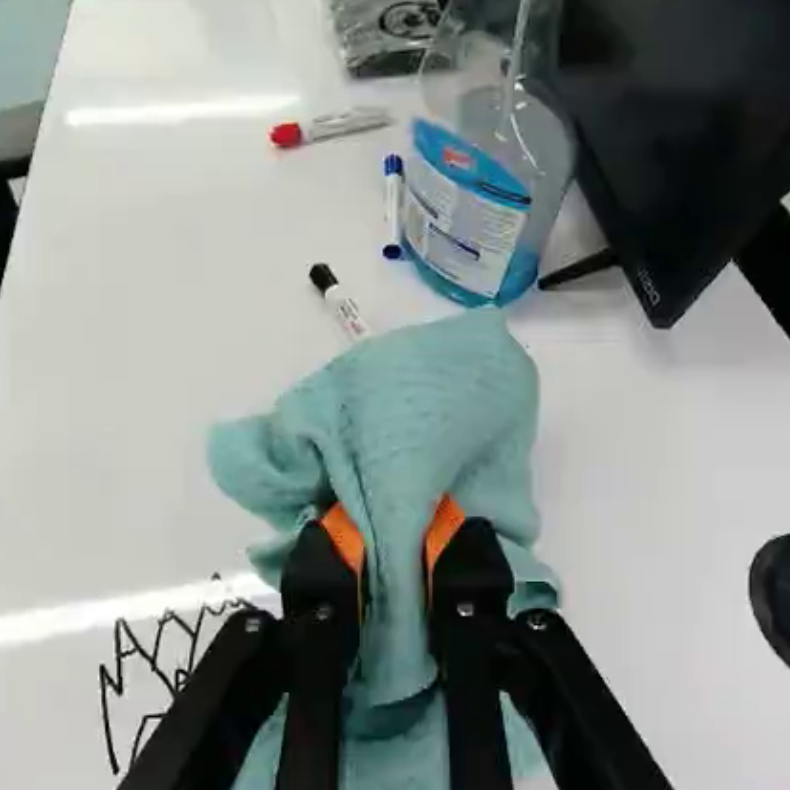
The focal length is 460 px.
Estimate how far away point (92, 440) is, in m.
0.303
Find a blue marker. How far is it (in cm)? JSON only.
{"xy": [393, 165], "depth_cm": 41.8}
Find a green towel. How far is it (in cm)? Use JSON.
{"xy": [421, 414], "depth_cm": 13.7}
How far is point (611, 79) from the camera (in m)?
0.310
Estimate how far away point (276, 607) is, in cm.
25.8
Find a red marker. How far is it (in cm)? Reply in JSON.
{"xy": [362, 117], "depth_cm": 45.4}
